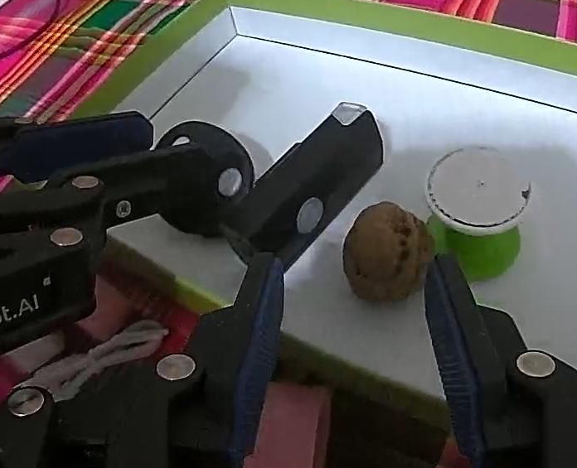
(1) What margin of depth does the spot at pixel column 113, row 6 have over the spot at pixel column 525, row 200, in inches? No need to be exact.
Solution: approx. 8 inches
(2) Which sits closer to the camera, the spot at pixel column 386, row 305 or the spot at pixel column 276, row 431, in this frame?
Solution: the spot at pixel column 276, row 431
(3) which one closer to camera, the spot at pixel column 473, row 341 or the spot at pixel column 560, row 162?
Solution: the spot at pixel column 473, row 341
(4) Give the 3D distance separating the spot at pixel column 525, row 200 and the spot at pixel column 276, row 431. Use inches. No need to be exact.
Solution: approx. 4 inches
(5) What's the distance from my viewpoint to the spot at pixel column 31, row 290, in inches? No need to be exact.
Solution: approx. 4 inches
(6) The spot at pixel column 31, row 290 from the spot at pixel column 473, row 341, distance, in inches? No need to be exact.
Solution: approx. 3 inches
